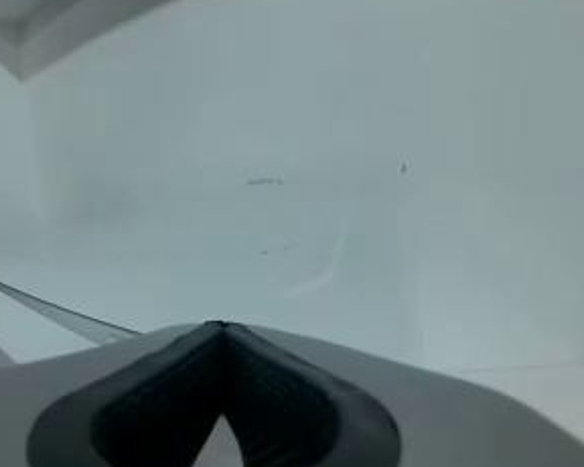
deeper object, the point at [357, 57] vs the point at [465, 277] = point at [465, 277]
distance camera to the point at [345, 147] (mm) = 366
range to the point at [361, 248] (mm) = 401
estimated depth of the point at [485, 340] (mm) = 397
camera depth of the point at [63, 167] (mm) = 509
